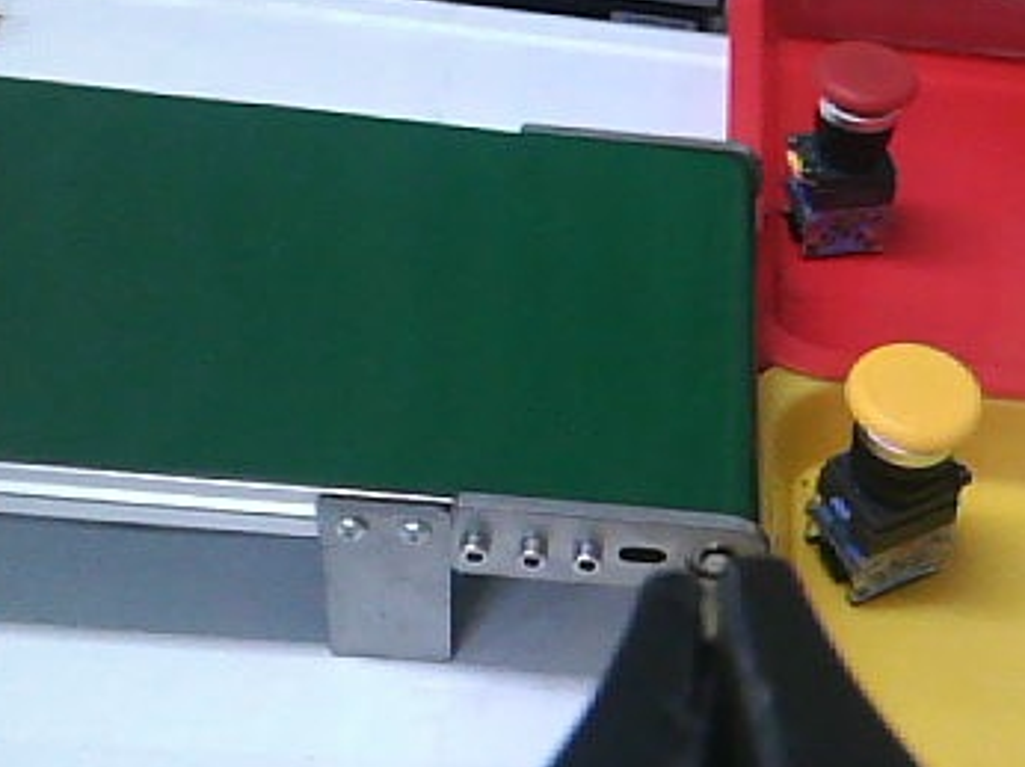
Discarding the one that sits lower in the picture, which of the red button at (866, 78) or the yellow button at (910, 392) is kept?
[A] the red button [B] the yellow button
[A] the red button
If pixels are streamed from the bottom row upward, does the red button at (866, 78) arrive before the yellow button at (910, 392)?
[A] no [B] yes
[A] no
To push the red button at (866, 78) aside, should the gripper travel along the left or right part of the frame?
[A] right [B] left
[A] right
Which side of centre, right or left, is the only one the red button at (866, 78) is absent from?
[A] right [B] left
[B] left
